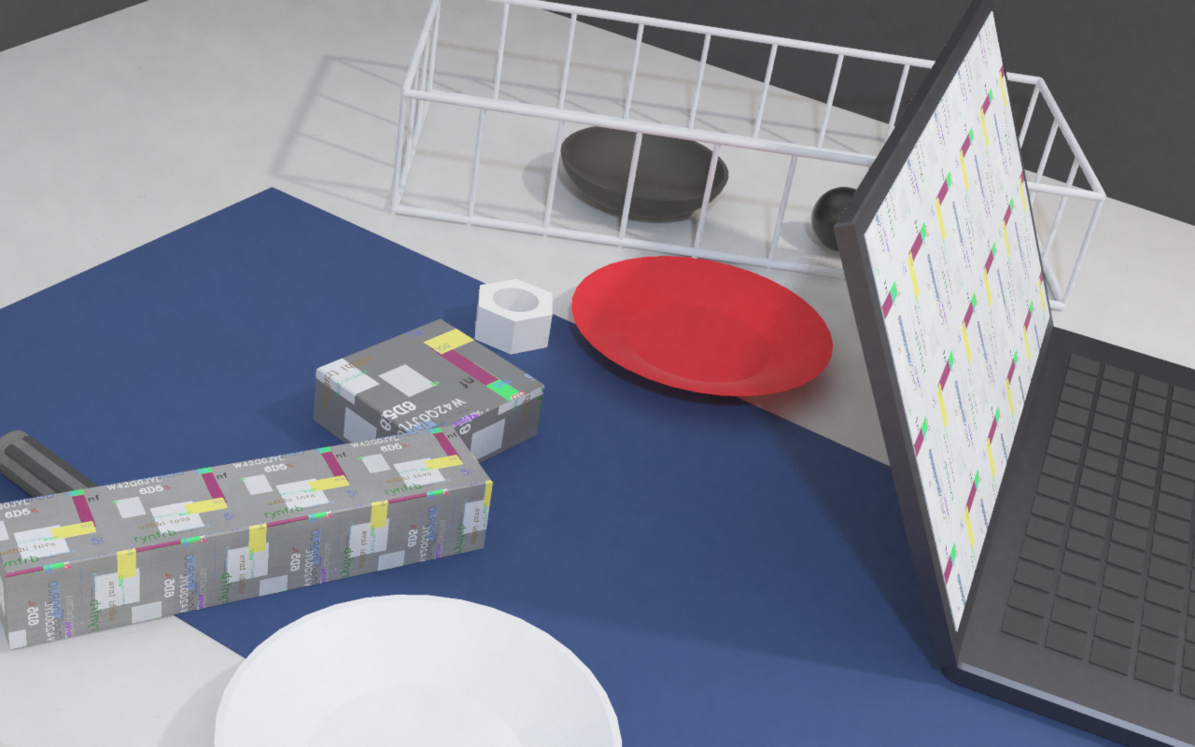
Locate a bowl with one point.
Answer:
(654,171)

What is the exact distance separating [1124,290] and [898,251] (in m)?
0.425

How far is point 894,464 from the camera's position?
628 mm

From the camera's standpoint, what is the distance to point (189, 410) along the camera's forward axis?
29.58 inches

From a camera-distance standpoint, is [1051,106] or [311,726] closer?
[311,726]

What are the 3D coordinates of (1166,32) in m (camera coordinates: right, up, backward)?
(0.377, 0.226, -1.061)

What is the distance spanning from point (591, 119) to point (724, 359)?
16.5 cm

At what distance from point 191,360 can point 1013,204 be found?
43.3cm

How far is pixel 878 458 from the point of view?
2.643ft

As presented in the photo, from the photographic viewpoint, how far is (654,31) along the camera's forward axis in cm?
123.6

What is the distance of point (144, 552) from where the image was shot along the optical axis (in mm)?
610

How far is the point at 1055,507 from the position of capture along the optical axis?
76.7cm

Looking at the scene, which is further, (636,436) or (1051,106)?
(1051,106)

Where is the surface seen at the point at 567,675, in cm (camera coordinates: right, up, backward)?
(-1.2, -11.5, -61.1)

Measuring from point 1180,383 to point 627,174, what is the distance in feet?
1.187

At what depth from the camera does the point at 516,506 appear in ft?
2.384

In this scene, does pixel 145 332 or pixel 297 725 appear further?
pixel 145 332

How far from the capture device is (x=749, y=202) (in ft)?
3.389
